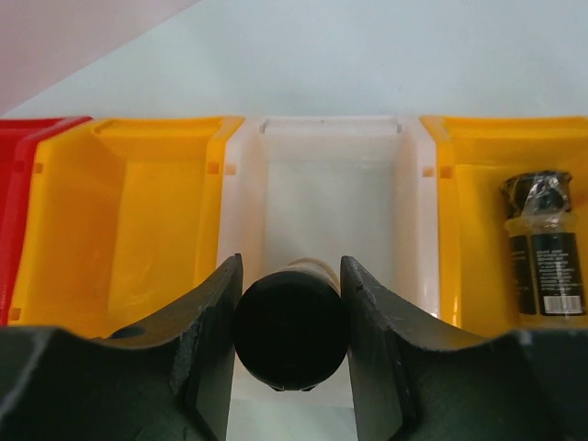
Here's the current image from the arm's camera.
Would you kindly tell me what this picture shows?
It shows a black gripper holding a black-topped object above a row of red, yellow-orange and white bins, with a small black-capped bottle in the bin on the right.
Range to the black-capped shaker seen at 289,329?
12.2 cm
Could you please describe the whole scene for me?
A black gripper is holding an object with a round black top over a white bin. There is a yellow-orange bin on either side of the white one, and part of a red bin at the far left. The left yellow-orange bin looks empty, while the right one holds a small bottle with a black cap and a dark label with a barcode.
